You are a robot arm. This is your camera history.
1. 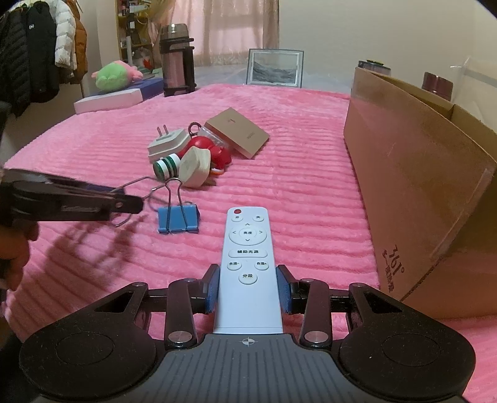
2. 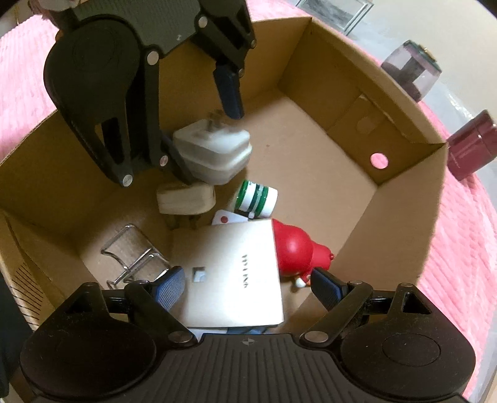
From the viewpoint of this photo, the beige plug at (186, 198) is 17.9 centimetres away.
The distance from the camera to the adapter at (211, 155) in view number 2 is 16.9 centimetres.
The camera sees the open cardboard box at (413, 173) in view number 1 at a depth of 12.5 centimetres.
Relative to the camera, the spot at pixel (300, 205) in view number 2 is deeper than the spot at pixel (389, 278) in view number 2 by 11.9 centimetres.
